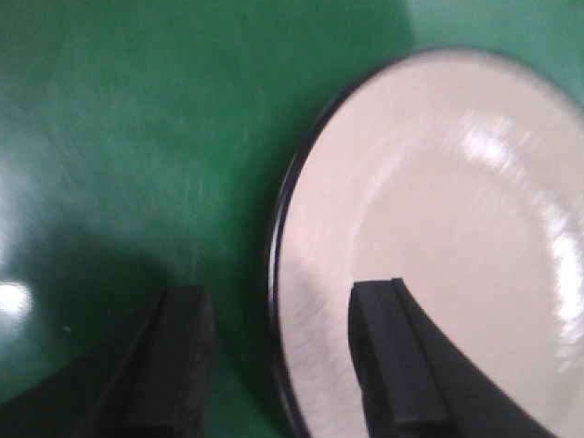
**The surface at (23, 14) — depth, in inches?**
It's about 6.7 inches away.

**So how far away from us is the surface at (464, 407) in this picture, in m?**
Looks like 0.068 metres.

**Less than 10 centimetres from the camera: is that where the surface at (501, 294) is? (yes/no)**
No.

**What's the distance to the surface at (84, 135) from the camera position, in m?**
The camera is 0.176 metres from the surface at (84, 135).

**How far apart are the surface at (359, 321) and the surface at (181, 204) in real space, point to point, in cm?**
Best guess: 11.3 centimetres.

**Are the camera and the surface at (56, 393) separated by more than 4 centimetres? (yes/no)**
Yes.

